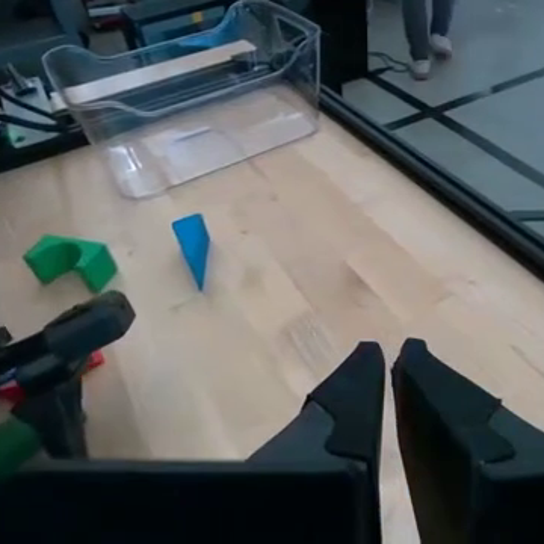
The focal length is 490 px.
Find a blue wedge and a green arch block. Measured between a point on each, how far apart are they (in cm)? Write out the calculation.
Blue wedge: pixel (194, 245), depth ≈ 39.5 cm
Green arch block: pixel (68, 262), depth ≈ 40.6 cm
Difference in the image plane ≈ 11.0 cm
Depth difference = 40.6 - 39.5 = 1.1 cm
Distance = sqrt(difference in the image plane^2 + depth difference^2) = sqrt(11.0^2 + 1.1^2) = 11.1 cm
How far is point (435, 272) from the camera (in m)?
0.388
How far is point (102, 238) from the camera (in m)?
0.446
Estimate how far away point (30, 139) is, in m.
0.549
